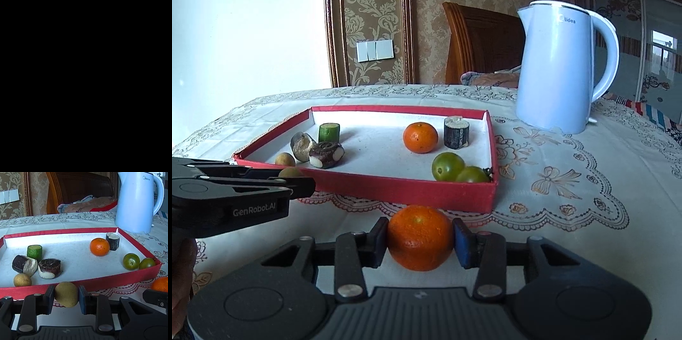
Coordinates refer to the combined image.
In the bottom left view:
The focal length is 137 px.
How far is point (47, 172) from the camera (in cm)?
108.1
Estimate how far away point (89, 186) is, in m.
1.650
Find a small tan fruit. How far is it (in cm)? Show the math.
Pixel: (66, 294)
Edge pixels: (66, 281), (66, 307)
Size in the image = 307 - 281 = 26 px
Actual size ≈ 2.8 cm
Depth = focal length · actual size / size in the image = 137 · 2.8 / 26 = 14.8 cm
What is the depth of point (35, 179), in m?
1.061
